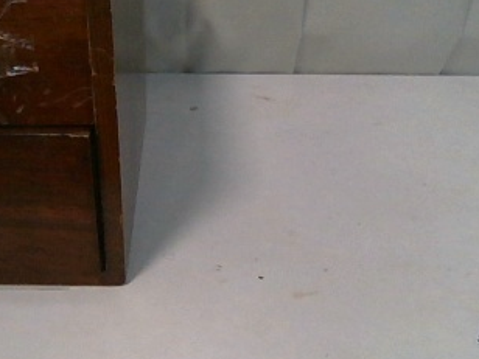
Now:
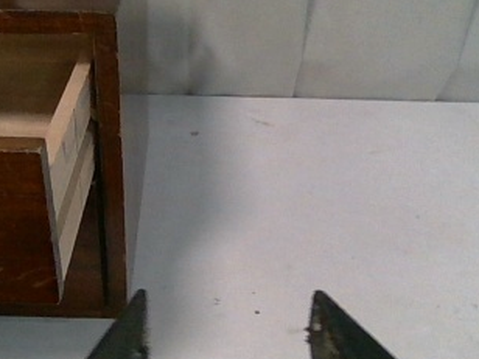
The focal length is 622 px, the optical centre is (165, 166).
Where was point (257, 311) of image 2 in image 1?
[260, 276]
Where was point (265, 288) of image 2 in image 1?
[268, 254]
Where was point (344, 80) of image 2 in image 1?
[346, 53]
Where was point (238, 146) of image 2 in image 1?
[239, 120]
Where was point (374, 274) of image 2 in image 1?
[381, 239]
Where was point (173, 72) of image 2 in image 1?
[171, 48]
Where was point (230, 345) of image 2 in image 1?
[234, 310]
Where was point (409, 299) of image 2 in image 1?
[419, 262]
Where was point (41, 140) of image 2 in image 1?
moved
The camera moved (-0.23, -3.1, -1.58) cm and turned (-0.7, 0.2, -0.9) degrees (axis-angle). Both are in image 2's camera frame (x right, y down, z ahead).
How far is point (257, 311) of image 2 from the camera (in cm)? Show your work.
In image 1: (260, 276)
Lens distortion: small
Without the rotation = (260, 276) rotated by (0.7, -0.2, 0.9) degrees = (256, 270)
Shift in y = 270 − 311 = -41 px
Pixels from centre = 270 − 166 = 104 px
Depth = (focal length × move down − pixels from centre × move ahead) / shift = (622 × (-3.1) − 104 × (-1.58)) / (-41) = (-1928.2 − (-164.32)) / (-41) = -1763.88 / (-41) = 43.0 cm
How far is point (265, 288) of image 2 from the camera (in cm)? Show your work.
In image 1: (268, 254)
Lens distortion: small
Without the rotation = (268, 254) rotated by (0.7, -0.2, 0.9) degrees = (264, 248)
Shift in y = 248 − 288 = -40 px
Pixels from centre = 248 − 166 = 82 px
Depth = (focal length × move down − pixels from centre × move ahead) / shift = (622 × (-3.1) − 82 × (-1.58)) / (-40) = (-1928.2 − (-129.56)) / (-40) = -1798.64 / (-40) = 45.0 cm
